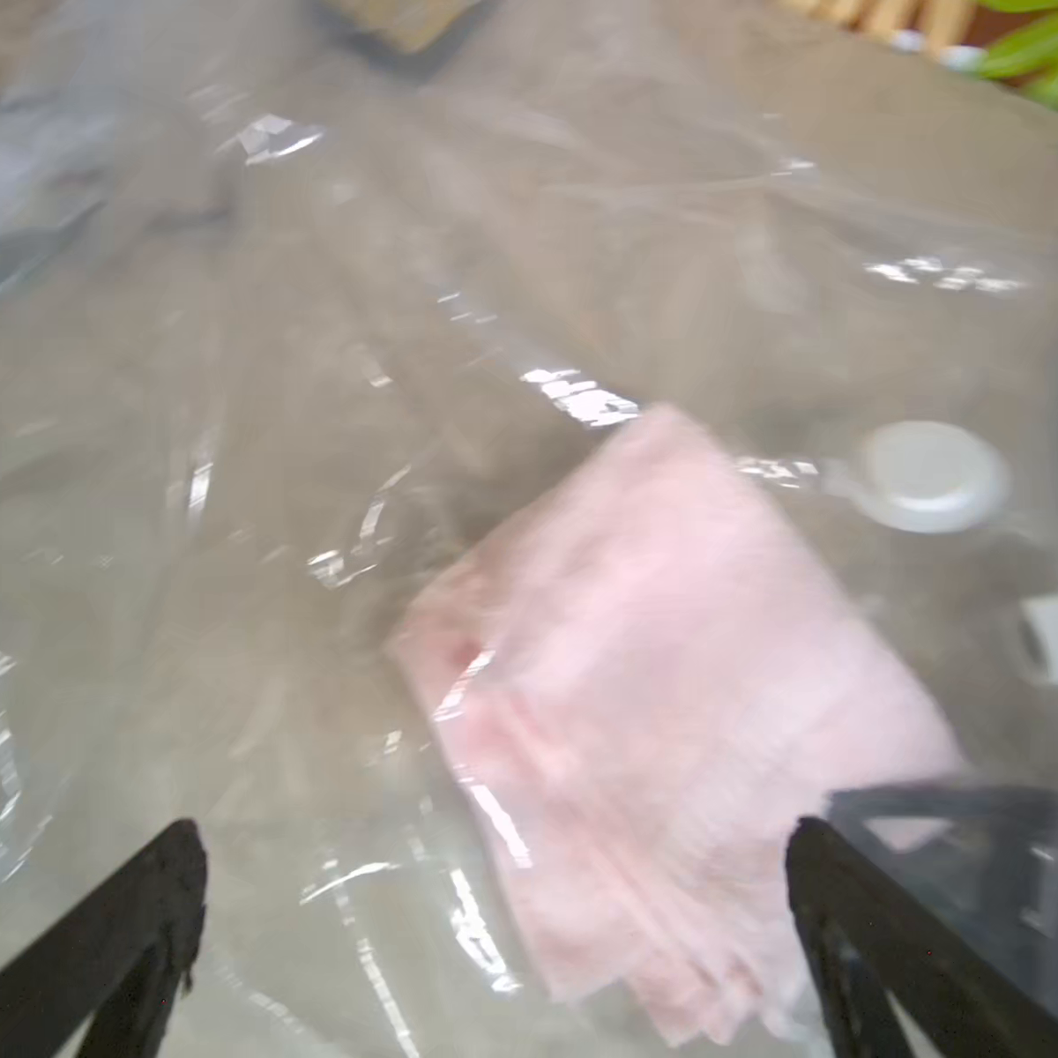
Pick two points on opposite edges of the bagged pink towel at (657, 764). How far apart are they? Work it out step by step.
Actual size ≈ 17.8 cm
Edge pixels: (504, 888), (854, 608)
Apparent size = √((854 − 504)² + (888 − 608)²) = 448 px
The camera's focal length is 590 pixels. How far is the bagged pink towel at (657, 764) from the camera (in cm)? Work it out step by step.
Depth = focal length × actual size / apparent size = 590 × 17.8 / 448 = 23.4 cm
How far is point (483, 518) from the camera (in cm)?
26.5
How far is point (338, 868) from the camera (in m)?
0.218
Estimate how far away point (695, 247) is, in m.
0.334
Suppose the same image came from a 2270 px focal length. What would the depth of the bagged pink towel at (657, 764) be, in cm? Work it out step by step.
Depth = focal length × actual size / apparent size = 2270 × 17.8 / 448 = 90.2 cm
